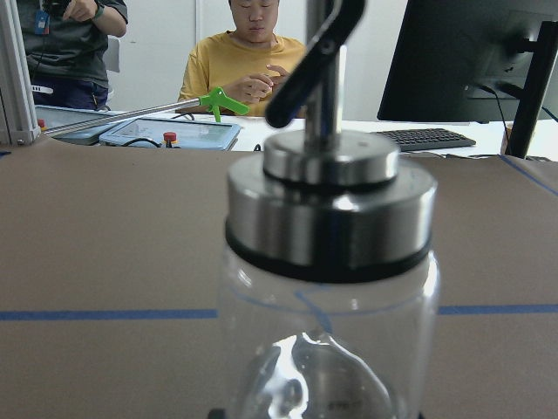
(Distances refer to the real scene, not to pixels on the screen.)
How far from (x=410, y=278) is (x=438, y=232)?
0.192m

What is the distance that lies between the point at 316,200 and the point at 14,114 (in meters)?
0.542

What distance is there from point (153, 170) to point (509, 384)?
0.472 meters

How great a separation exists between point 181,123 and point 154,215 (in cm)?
68.4

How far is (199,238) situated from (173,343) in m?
0.142

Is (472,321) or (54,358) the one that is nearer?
(54,358)

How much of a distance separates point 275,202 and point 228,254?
0.068 metres

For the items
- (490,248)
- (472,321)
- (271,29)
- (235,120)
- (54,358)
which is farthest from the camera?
(271,29)

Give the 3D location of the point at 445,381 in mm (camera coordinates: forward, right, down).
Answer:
(263, 108, 113)

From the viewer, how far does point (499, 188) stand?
1.955 ft

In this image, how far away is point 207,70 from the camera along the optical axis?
145.2cm

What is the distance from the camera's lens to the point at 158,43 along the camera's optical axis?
2.299 meters

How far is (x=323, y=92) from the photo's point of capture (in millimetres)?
240

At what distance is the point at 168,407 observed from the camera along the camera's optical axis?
9.13 inches

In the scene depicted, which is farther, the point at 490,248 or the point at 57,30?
the point at 57,30

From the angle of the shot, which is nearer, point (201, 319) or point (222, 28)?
point (201, 319)

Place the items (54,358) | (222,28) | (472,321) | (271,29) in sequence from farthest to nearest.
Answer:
(222,28) → (271,29) → (472,321) → (54,358)

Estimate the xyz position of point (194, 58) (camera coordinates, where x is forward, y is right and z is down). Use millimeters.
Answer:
(1450, -307, -540)

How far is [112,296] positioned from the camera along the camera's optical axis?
0.316 metres

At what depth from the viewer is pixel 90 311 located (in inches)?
11.78

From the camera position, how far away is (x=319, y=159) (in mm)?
249

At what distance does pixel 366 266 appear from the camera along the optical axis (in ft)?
0.838

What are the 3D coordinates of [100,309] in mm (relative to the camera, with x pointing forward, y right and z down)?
(301, -134, 76)
